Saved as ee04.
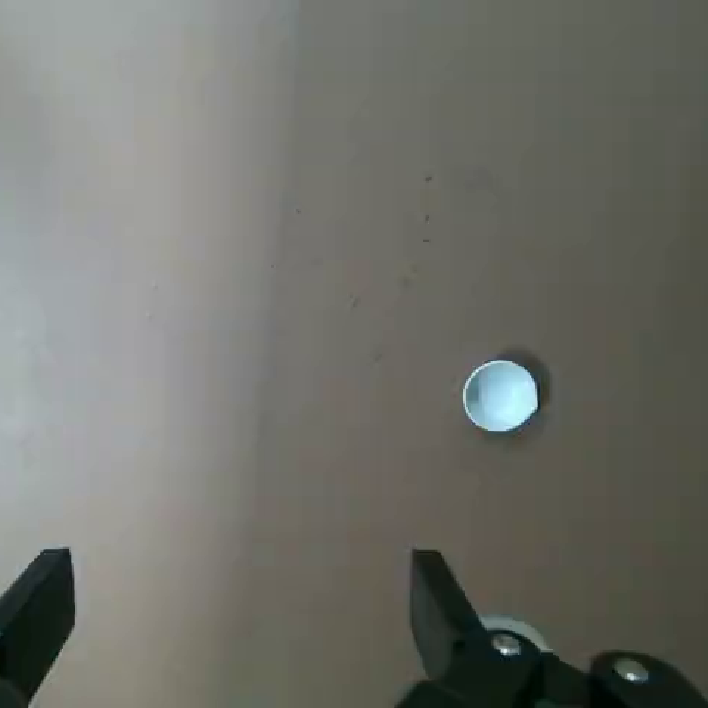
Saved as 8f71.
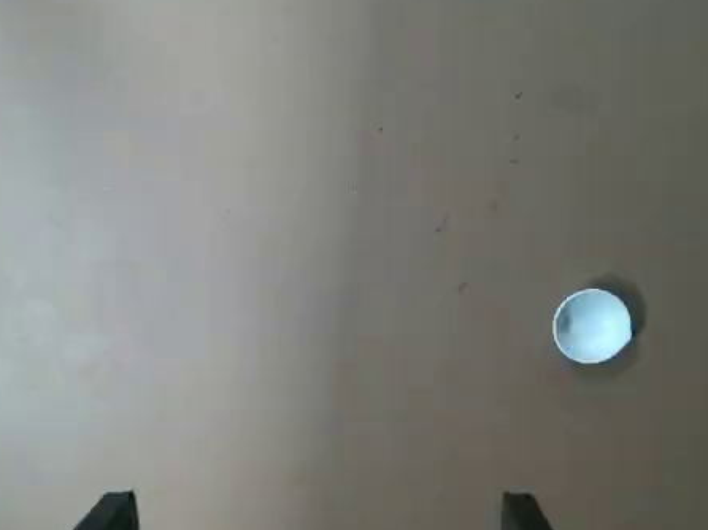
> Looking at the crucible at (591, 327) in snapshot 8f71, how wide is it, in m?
0.069 m
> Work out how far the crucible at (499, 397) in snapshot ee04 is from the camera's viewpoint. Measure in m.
0.534 m
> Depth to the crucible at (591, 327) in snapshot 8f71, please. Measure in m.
0.545 m
